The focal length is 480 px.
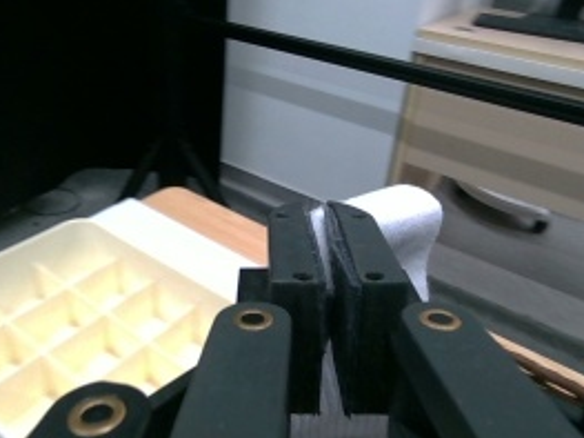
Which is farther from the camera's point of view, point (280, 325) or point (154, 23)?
point (154, 23)

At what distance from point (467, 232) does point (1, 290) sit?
64.92 inches

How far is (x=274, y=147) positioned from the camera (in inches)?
71.66

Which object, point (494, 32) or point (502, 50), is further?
point (494, 32)

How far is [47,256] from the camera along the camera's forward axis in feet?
1.64

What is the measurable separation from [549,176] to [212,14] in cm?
111.0

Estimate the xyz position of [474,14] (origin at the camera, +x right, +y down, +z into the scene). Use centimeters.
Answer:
(58.9, -66.3, 156.9)

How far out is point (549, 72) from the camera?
1.21 m

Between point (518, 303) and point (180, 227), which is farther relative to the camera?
point (518, 303)

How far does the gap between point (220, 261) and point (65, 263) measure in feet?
0.59

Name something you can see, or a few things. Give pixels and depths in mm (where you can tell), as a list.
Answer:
- white sock (400,221)
- box (43,330): 449 mm

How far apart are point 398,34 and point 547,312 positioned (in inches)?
37.10

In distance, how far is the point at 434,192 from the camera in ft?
6.73

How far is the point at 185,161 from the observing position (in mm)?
1712

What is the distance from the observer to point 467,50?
1312 mm

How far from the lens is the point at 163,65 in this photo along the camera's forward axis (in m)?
1.47

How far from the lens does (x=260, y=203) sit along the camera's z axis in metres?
1.87

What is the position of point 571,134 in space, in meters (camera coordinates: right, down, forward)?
(0.736, -0.223, 1.289)
